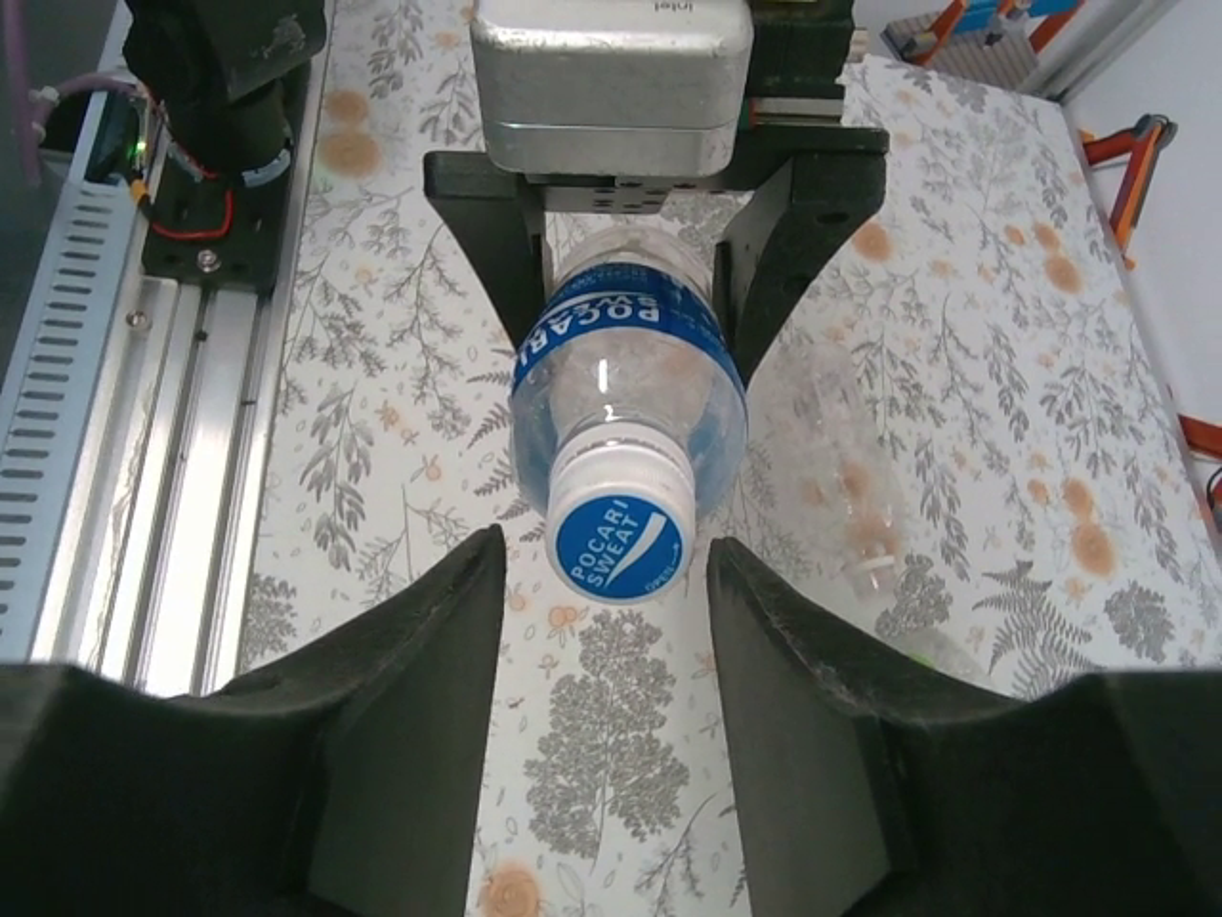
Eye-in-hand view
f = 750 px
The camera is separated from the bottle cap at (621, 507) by 0.140 m.
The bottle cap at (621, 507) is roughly 0.028 m across.
